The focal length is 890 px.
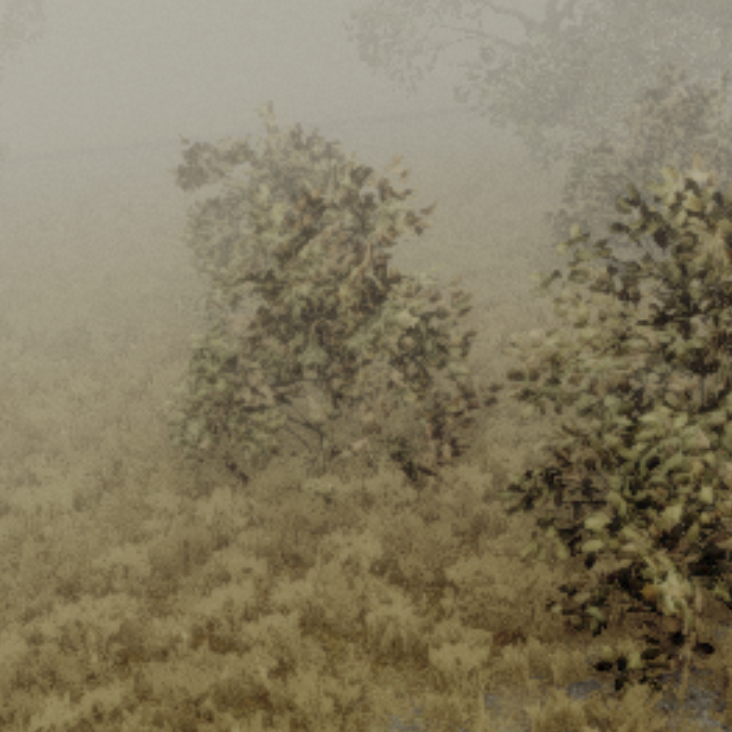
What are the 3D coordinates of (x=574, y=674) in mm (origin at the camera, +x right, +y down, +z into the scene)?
(1597, 2445, 6987)

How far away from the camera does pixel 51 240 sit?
24559 mm

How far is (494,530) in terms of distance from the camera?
9301 mm

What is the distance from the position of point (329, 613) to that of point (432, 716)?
4.44ft

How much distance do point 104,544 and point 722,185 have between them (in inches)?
512

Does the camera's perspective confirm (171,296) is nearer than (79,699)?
No

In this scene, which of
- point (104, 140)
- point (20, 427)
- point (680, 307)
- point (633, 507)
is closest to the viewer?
point (633, 507)

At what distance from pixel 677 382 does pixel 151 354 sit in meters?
9.52

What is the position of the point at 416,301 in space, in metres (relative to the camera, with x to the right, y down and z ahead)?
(0.44, -0.58, 9.34)

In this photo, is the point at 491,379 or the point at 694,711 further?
the point at 491,379

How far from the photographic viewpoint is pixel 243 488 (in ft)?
33.8

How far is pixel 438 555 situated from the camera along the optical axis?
8.34 meters

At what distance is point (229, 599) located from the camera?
7.82m

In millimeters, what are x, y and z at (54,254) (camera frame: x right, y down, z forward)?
(-7862, -2704, 21955)

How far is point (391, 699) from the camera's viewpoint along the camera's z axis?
662cm

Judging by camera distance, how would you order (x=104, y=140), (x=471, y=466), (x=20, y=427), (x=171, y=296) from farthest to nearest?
(x=104, y=140) > (x=171, y=296) > (x=20, y=427) > (x=471, y=466)

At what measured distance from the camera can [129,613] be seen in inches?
293

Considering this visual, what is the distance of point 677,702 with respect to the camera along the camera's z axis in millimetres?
6712

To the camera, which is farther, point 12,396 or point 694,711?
point 12,396

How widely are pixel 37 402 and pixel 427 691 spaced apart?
7.64m

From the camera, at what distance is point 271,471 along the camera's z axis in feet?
32.4

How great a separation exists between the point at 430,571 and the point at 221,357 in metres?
3.19

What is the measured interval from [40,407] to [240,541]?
15.9 feet
